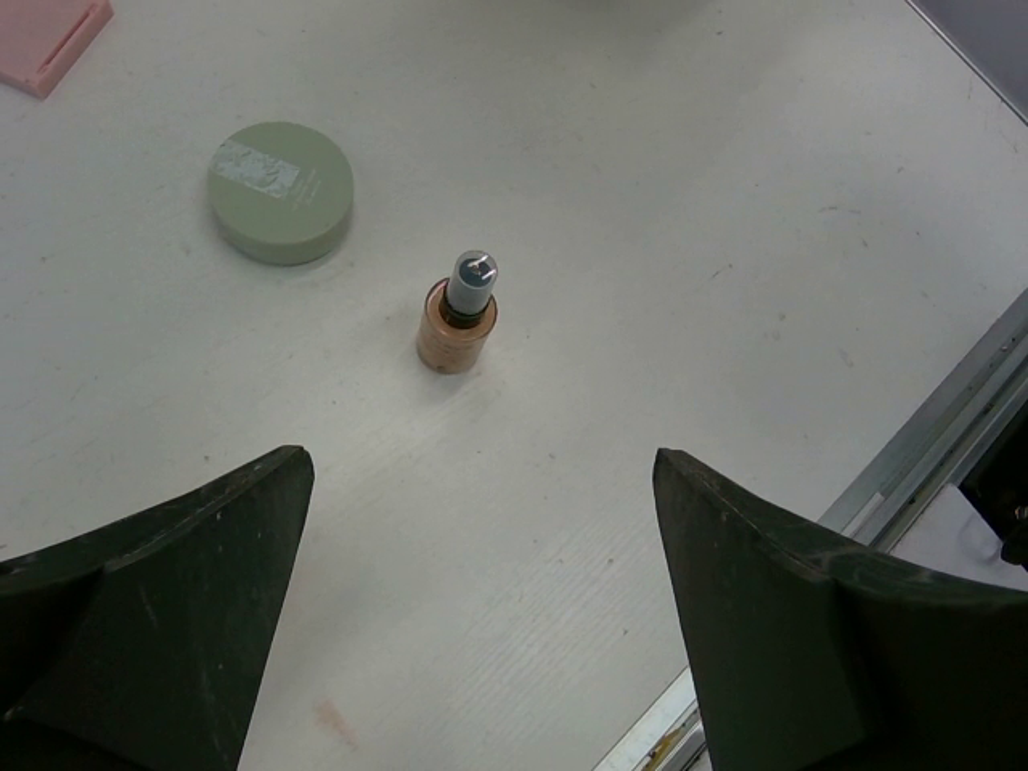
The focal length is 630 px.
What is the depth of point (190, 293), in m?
0.340
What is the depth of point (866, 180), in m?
0.470
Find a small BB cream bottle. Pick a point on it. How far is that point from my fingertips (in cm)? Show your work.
Where the fingertips would meet: at (479, 462), depth ≈ 14.9 cm
Small BB cream bottle: at (458, 320), depth ≈ 30.3 cm
Ahead = object depth - fingertip depth = 30.3 - 14.9 = 15.4 cm
Right of the fingertips ≈ -1.5 cm
Down from the fingertips ≈ -5.1 cm
Distance = √(ahead² + right² + down²) = √(15.4² + (-1.5)² + (-5.1)²) = 16.3 cm
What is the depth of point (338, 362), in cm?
34.6
